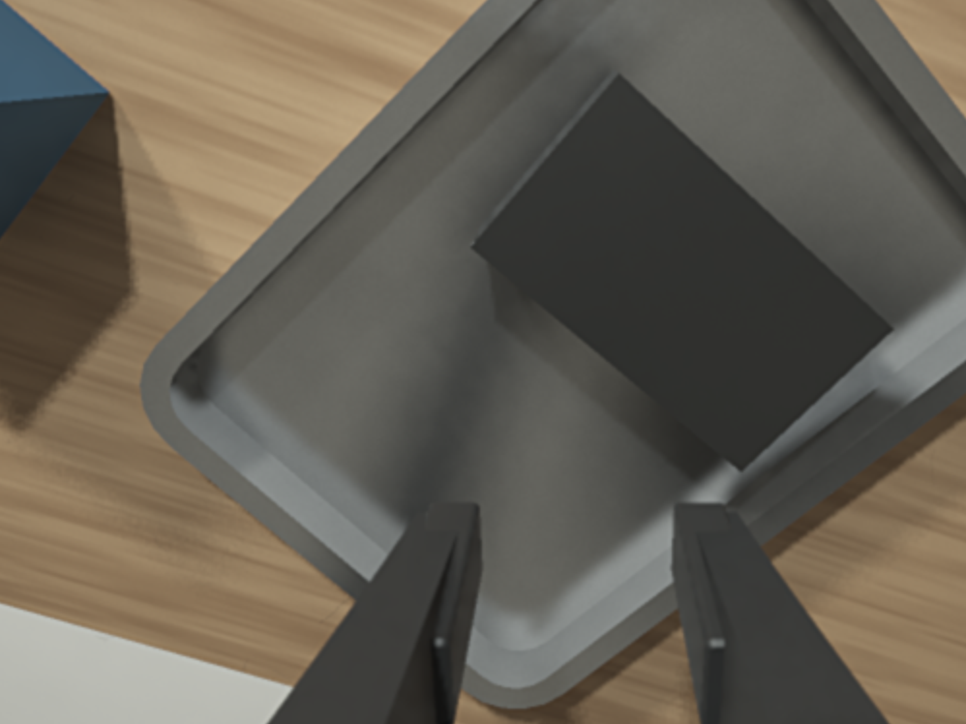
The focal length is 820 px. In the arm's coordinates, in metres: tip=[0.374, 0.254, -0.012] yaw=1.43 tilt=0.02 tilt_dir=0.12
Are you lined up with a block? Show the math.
Block: at (678, 275)
Going straight down, the gripper lands at: (574, 342)
Offset right in the picture ≈ 0.022 m
Offset up in the picture ≈ 0.023 m
Picture right, in the arm's axes = (cos(yaw), sin(yaw)) = (cos(1.43), sin(1.43)) = (0.140, 0.990)
Picture up, in the arm's axes = (-sin(yaw), cos(yaw)) = (-0.990, 0.140)
Move = offset right × picture right + offset up × picture up = 0.022 × (0.140, 0.990) + 0.023 × (-0.990, 0.140) = (-0.020, 0.025) m
Target = tip + move = (0.374, 0.254) + (-0.020, 0.025) = (0.354, 0.279) m
Distance to move = √((-0.020)² + 0.025²) = 0.032 m
Lined up (within 0.02 m)? 0.032 ≥ 0.02, so no
